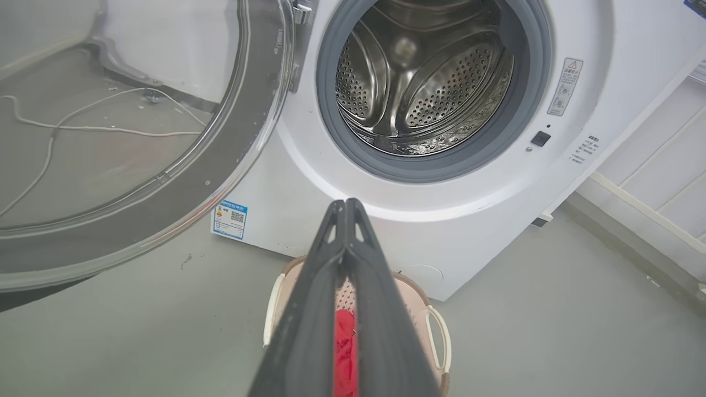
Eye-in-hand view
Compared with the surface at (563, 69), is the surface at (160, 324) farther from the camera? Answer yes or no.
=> yes
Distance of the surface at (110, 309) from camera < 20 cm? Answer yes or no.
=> no
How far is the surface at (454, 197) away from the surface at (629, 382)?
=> roughly 84.7 cm
